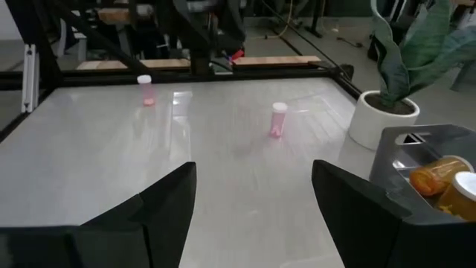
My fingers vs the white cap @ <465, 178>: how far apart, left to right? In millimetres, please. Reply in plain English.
252 millimeters right, approximately.

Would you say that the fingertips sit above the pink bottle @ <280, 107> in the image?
No.

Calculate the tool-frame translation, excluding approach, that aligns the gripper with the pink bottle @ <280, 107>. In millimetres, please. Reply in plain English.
Move the gripper 64 millimeters right and 52 millimeters down.

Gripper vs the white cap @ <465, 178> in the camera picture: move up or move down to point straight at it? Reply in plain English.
Move down in the image.

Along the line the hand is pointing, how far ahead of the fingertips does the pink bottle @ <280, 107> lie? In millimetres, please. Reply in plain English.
That'd be 318 millimeters.

